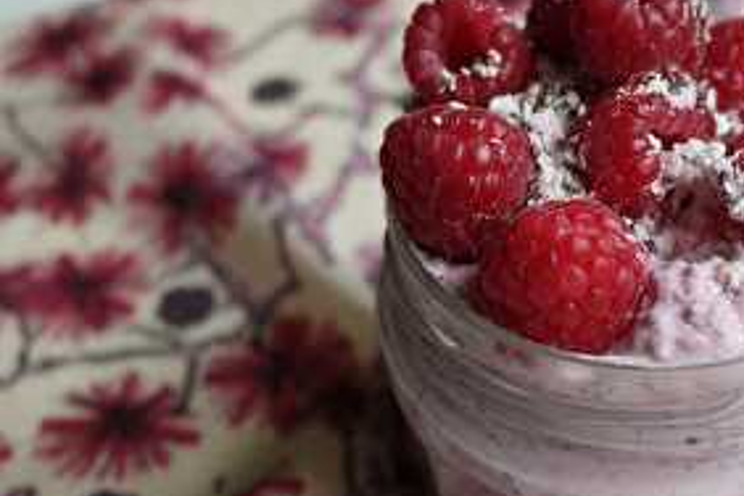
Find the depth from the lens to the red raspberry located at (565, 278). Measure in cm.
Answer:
Roughly 27.9 centimetres.
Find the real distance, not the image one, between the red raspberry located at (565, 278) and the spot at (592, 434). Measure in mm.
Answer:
Best guess: 27 millimetres.
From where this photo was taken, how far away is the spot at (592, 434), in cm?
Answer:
I'd say 29.6 centimetres.
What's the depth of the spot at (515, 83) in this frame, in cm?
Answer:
Looks like 31.4 centimetres.
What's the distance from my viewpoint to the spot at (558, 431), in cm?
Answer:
Somewhere near 29.8 centimetres.
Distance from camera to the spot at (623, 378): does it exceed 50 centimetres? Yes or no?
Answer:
No.
